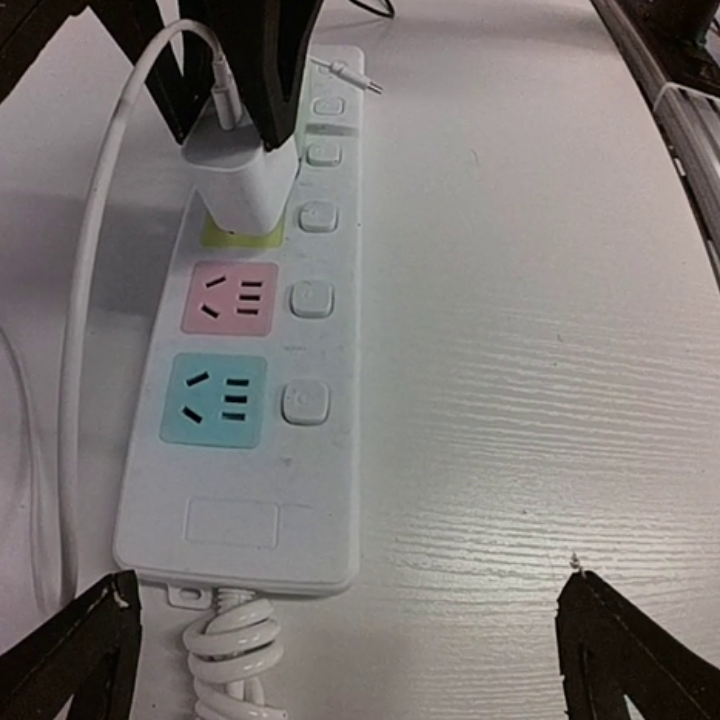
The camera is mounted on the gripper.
**How far would the fingers have to move in a straight line to touch the plug @ (244, 181)?**
128 millimetres

